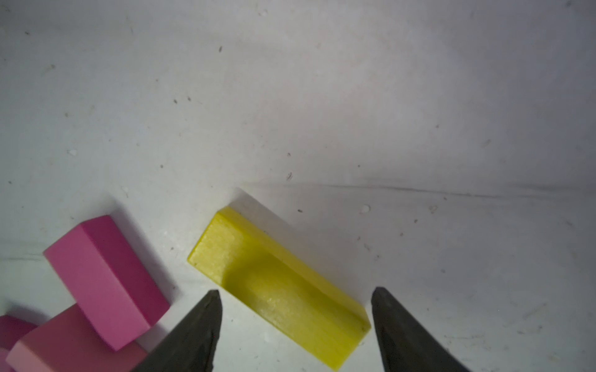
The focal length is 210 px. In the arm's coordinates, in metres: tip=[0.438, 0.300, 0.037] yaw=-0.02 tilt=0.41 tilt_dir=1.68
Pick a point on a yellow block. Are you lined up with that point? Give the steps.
Yellow block: at (277, 283)
Where the gripper would land: (296, 296)
Offset right in the picture ~ -0.008 m
Offset up in the picture ~ 0.006 m
Picture right, in the arm's axes = (cos(yaw), sin(yaw)) = (cos(-0.02), sin(-0.02)) = (1.000, -0.020)
Picture up, in the arm's axes = (-sin(yaw), cos(yaw)) = (0.020, 1.000)
Move = offset right * picture right + offset up * picture up = -0.008 * (1.000, -0.020) + 0.006 * (0.020, 1.000) = (-0.008, 0.006) m
Goal = tip + move = (0.438, 0.300) + (-0.008, 0.006) = (0.430, 0.306) m
Distance to move = sqrt((-0.008)**2 + 0.006**2) = 0.010 m
Lined up (within 0.02 m)? 0.010 < 0.02, so yes
